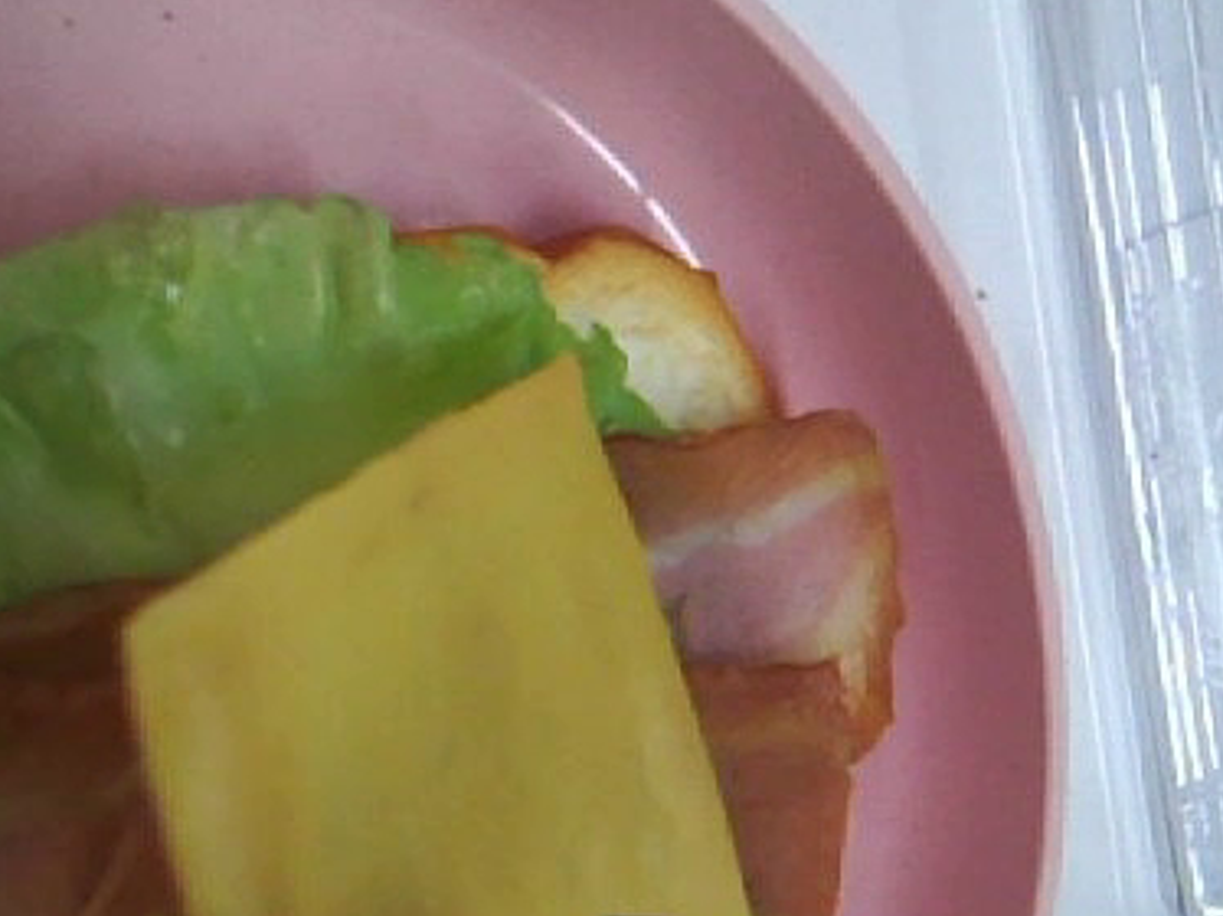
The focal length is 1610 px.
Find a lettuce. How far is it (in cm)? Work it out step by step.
Pixel: (148, 381)
Opposite edges: (52, 242), (151, 574)
Apparent span = √((151 − 52)² + (574 − 242)²) = 346 px
True span ≈ 3.1 cm
Distance from the camera = focal length × true span ÷ apparent span = 1610 × 3.1 ÷ 346 = 14.4 cm
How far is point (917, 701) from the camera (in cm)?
20.8
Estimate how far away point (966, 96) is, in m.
0.23
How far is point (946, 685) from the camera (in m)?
0.20
